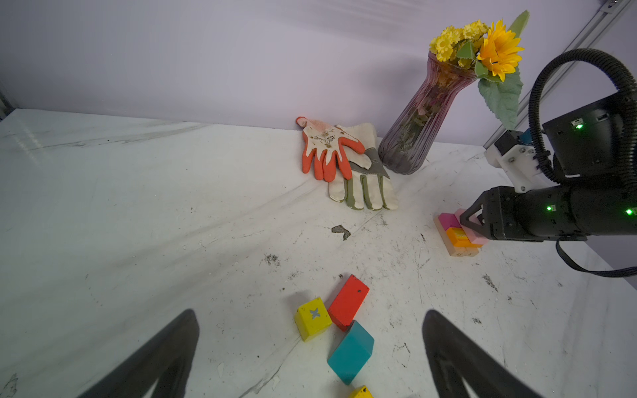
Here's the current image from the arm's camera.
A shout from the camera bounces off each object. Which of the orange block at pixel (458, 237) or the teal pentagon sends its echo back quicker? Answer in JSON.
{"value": "the teal pentagon"}
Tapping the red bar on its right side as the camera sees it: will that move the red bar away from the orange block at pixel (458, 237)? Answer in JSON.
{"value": "yes"}
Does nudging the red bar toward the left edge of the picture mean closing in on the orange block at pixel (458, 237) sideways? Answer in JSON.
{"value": "no"}
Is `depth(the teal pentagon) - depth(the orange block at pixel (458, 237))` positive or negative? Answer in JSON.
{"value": "negative"}
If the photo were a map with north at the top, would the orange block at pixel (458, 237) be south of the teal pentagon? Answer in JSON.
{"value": "no"}
